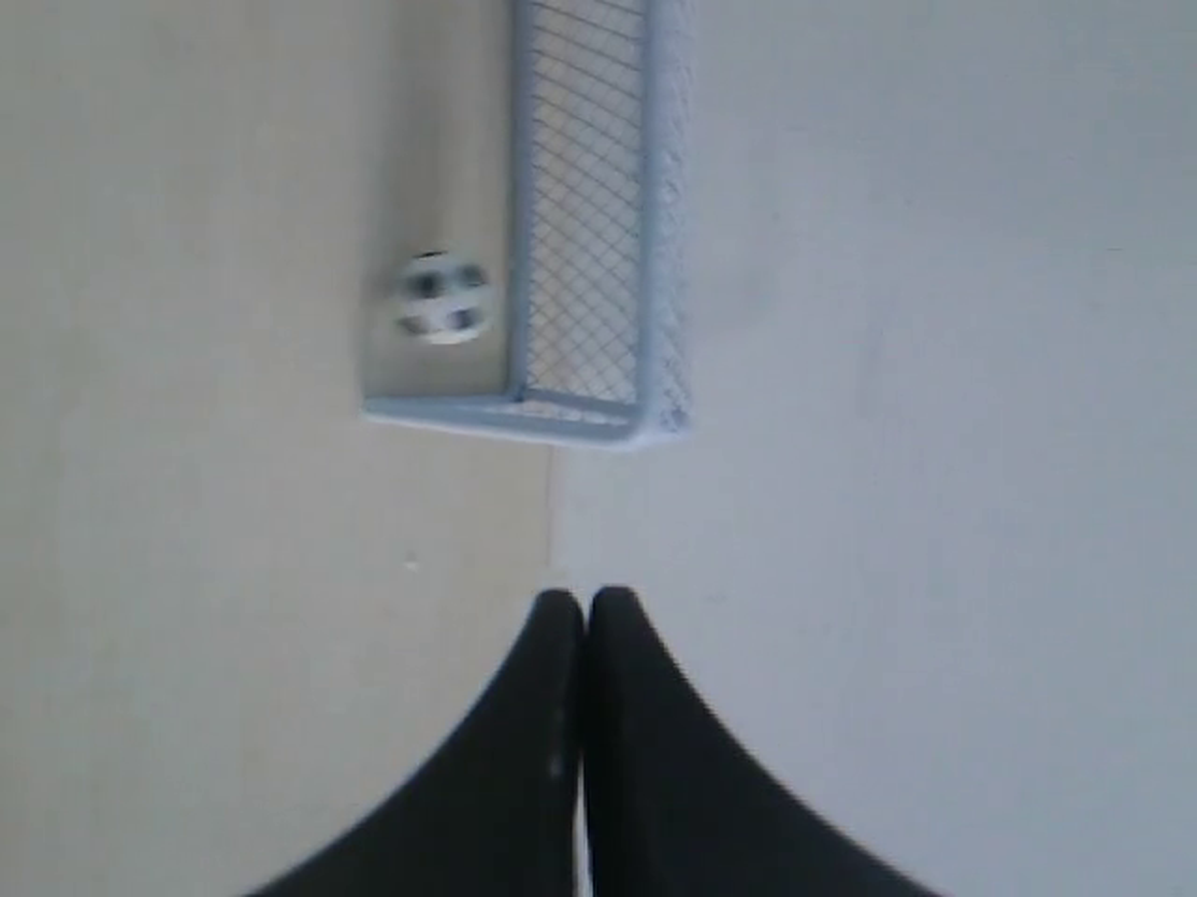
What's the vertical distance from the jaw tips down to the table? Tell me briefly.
The fingertips are 0.201 m off the table.
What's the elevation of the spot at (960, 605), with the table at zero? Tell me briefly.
Relative to the table, the height of the spot at (960, 605) is 0.193 m.
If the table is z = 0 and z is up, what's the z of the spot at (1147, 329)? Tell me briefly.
Relative to the table, the height of the spot at (1147, 329) is 0.247 m.
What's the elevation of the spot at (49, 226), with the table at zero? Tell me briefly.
Measured up from the table, the spot at (49, 226) is at 0.000 m.
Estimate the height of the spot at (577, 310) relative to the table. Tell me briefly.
Relative to the table, the height of the spot at (577, 310) is 0.032 m.
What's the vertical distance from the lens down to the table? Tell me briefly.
The camera is 0.267 m above the table.
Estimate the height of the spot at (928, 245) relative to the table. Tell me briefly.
Relative to the table, the height of the spot at (928, 245) is 0.176 m.
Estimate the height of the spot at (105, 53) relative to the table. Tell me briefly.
Measured up from the table, the spot at (105, 53) is at 0.000 m.
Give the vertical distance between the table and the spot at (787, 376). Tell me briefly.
Relative to the table, the height of the spot at (787, 376) is 0.123 m.
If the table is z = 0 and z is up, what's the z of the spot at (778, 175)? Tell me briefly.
Measured up from the table, the spot at (778, 175) is at 0.114 m.
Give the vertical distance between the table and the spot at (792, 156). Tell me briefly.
Relative to the table, the height of the spot at (792, 156) is 0.120 m.
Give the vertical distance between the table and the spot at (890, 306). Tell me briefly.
Relative to the table, the height of the spot at (890, 306) is 0.163 m.
